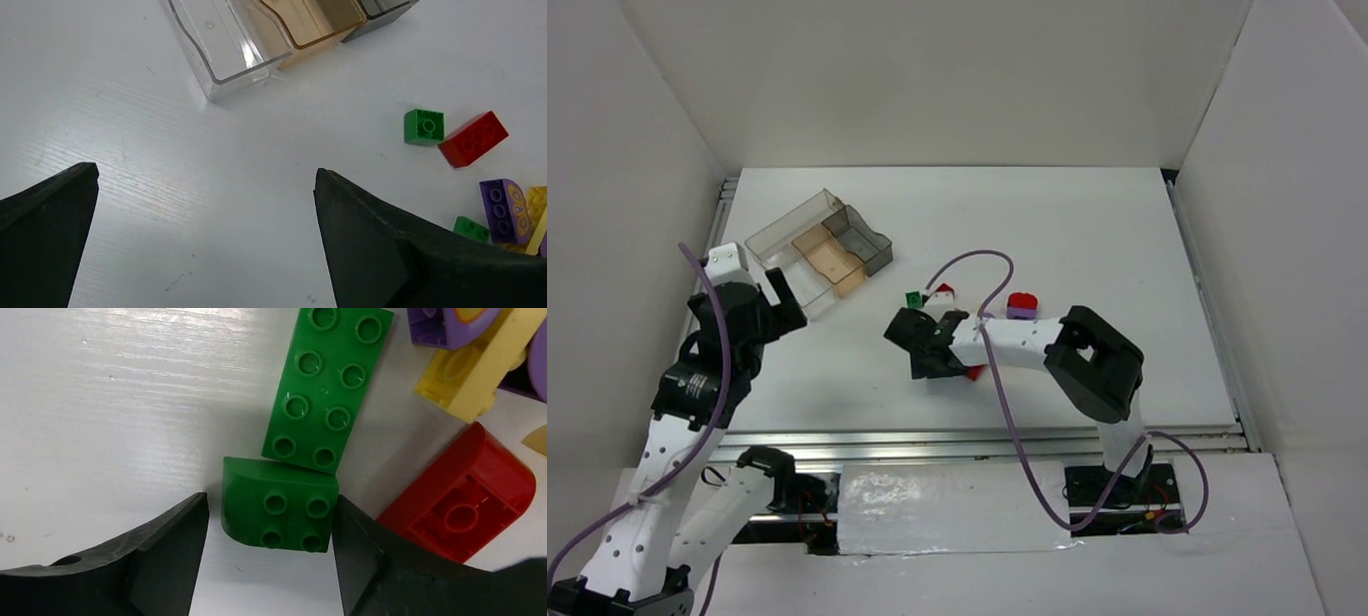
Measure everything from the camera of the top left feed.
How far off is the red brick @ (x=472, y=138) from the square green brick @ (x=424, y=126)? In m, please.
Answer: 0.049
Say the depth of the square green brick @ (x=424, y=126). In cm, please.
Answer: 41.4
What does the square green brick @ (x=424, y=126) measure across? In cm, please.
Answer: 3.9
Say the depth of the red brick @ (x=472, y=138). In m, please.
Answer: 0.407
